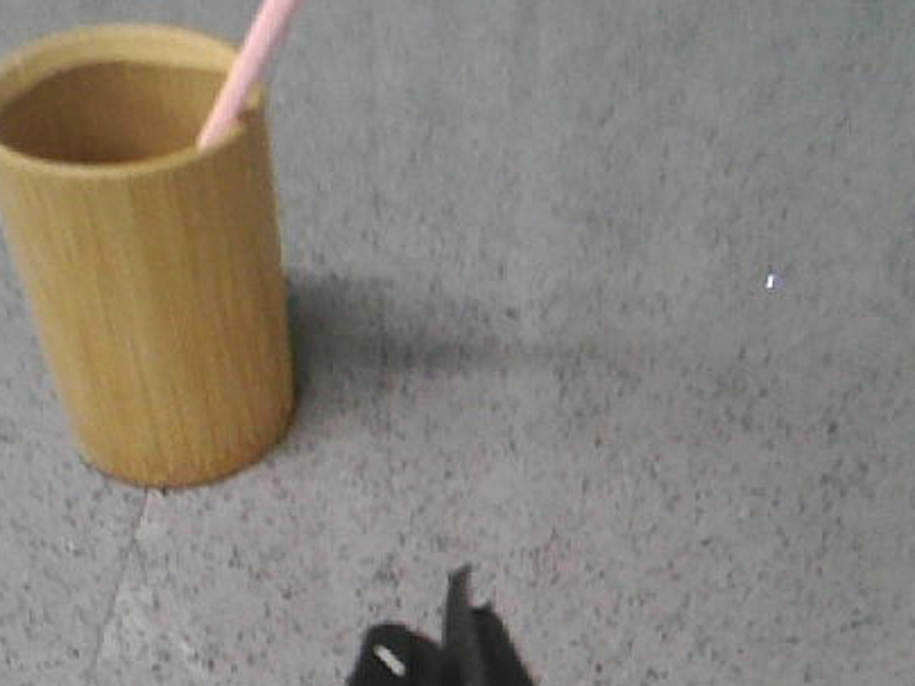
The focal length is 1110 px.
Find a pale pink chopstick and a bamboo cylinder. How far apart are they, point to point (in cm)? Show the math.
Pale pink chopstick: at (238, 87), depth: about 30.0 cm
Bamboo cylinder: at (139, 232), depth: about 30.4 cm
Gap across the image: about 4.7 cm
Depth gap = 30.4 - 30.0 = 0.4 cm
Distance = sqrt(gap across the image^2 + depth gap^2) = sqrt(4.7^2 + 0.4^2) = 4.7 cm
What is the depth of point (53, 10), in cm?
62.6
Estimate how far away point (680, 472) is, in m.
0.386
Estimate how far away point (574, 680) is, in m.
0.331
